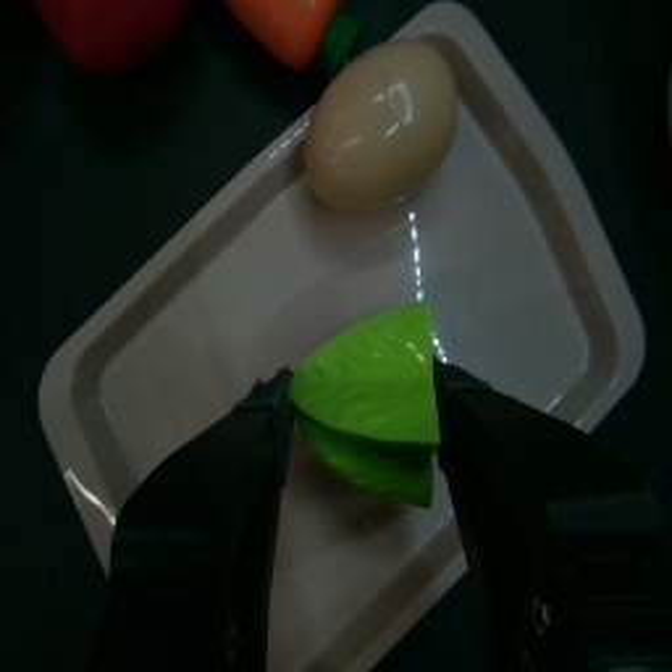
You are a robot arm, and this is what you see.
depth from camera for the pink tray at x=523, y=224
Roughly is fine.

174 millimetres

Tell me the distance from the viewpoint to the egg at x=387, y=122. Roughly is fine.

141 millimetres

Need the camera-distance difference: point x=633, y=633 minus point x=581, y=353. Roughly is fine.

-107 millimetres

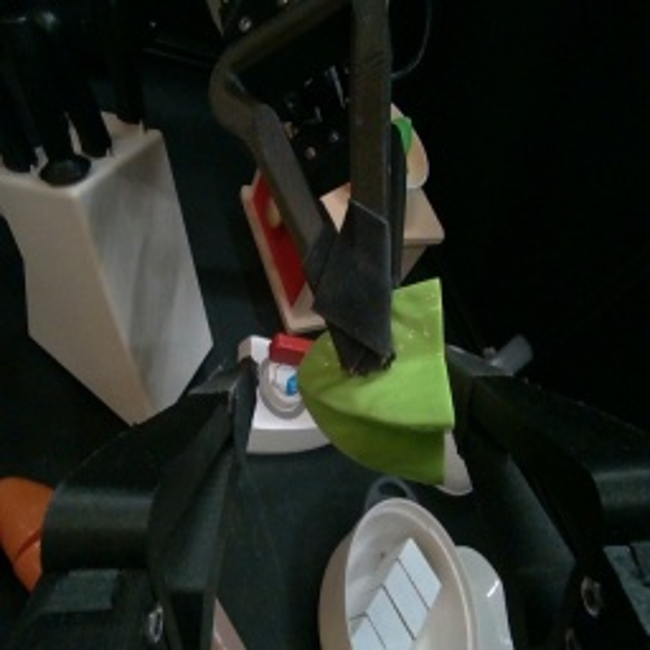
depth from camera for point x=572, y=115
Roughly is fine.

421 millimetres

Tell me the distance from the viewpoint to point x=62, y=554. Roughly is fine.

70 millimetres

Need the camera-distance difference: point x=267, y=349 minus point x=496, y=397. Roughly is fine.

227 millimetres

